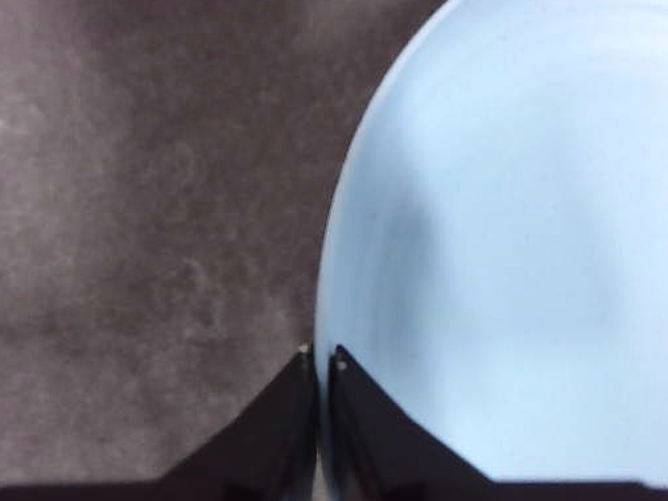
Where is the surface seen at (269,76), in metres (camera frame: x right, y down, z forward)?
(-0.019, -0.052, 0.177)

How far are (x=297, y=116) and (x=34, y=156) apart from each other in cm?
7.6

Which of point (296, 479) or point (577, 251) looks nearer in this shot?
point (296, 479)

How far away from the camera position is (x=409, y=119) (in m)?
0.158

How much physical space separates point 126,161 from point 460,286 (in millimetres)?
101

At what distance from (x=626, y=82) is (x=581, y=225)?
0.043 metres

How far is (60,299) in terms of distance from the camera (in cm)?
16.7

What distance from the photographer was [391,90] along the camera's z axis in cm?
15.4

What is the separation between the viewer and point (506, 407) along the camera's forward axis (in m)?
0.167

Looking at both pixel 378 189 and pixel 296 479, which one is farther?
pixel 378 189

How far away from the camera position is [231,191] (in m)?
0.173

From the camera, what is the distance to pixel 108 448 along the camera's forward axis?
16.5 cm

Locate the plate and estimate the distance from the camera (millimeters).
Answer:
[524, 246], 170 millimeters

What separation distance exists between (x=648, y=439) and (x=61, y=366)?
16.5cm

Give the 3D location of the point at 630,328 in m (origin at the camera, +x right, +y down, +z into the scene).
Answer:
(0.085, 0.022, 0.174)

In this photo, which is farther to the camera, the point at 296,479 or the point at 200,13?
the point at 200,13

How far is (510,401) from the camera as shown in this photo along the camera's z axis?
0.167 m

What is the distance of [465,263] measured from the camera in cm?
16.7
